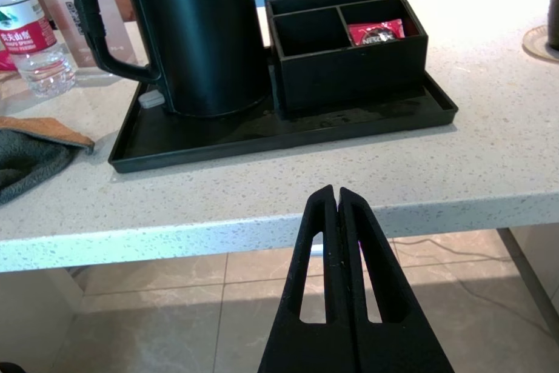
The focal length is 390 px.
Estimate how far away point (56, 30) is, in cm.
53.3
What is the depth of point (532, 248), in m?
1.202
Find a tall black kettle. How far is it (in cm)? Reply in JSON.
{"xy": [200, 32], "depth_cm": 39.9}
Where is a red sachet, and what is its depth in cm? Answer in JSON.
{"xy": [387, 27], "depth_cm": 47.5}
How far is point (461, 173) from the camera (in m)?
0.356
